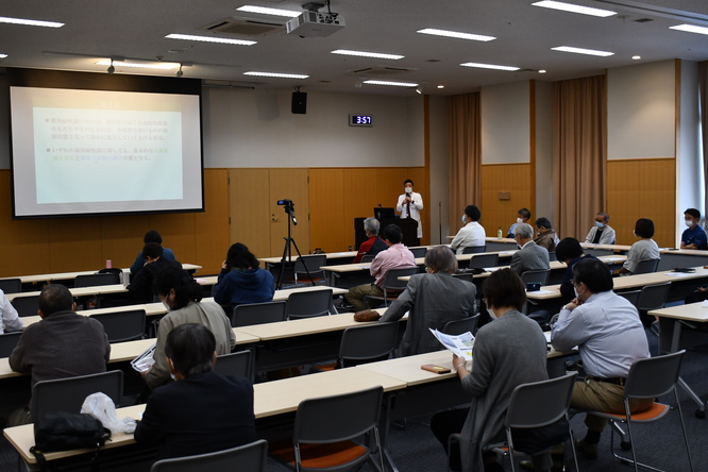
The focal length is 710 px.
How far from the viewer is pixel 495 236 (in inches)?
578

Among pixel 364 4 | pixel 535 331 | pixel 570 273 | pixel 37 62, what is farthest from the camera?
pixel 37 62

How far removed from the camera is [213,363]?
285 cm

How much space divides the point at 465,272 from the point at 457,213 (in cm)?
894

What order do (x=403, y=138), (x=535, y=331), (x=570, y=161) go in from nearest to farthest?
1. (x=535, y=331)
2. (x=570, y=161)
3. (x=403, y=138)

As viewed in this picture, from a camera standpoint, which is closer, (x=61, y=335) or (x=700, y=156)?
(x=61, y=335)

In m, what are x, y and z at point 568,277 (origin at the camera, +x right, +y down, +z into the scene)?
(1.86, 0.36, 6.21)

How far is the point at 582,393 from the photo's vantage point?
13.0 feet

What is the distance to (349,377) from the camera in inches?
147

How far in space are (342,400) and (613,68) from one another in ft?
36.2

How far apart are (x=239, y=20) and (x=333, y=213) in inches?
290

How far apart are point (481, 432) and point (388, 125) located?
1300 cm

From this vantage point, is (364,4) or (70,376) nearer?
(70,376)

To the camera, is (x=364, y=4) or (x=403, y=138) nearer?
(x=364, y=4)

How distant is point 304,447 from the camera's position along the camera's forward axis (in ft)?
11.4

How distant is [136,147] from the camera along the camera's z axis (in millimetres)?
11930

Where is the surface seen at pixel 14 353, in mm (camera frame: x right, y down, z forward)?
(-1840, 636, 3864)

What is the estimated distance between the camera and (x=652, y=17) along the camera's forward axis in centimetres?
846

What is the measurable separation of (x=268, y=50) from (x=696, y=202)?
25.2 feet

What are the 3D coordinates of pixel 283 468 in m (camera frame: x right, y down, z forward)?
(-0.43, 1.41, 4.36)

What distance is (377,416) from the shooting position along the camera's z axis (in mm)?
3396

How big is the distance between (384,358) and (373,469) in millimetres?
1470

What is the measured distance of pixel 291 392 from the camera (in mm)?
3458
